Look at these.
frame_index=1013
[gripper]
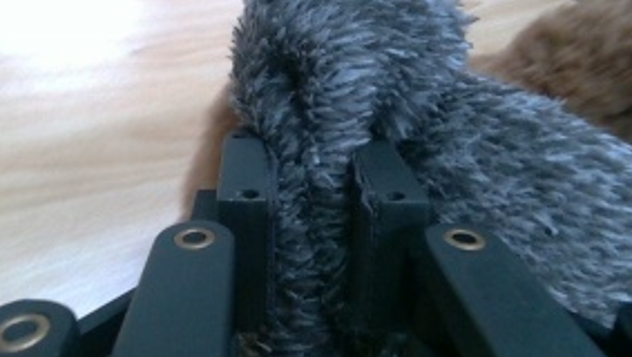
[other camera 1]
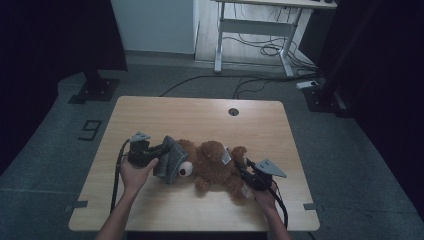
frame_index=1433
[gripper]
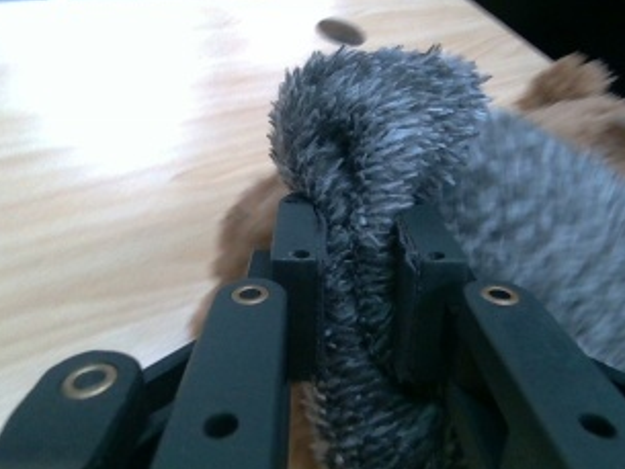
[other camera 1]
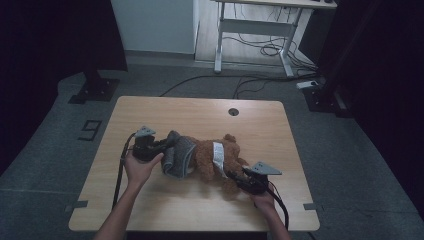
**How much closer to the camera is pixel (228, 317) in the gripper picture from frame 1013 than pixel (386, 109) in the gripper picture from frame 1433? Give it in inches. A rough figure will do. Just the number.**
2

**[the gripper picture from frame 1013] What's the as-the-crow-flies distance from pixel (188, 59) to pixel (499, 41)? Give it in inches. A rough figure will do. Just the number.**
11

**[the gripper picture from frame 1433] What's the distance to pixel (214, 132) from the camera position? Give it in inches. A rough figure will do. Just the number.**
12

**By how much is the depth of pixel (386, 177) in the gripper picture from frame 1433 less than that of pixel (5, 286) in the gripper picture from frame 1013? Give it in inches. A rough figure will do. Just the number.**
3

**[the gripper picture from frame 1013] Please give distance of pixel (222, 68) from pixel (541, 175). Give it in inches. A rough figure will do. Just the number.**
8

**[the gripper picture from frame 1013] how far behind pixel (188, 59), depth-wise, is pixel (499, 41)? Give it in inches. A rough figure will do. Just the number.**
6

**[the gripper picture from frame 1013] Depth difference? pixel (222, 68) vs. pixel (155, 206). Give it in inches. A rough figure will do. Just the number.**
3

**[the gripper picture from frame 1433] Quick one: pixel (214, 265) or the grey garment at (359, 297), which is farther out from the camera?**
pixel (214, 265)

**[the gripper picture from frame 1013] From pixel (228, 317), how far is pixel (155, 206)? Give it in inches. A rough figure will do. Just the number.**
7

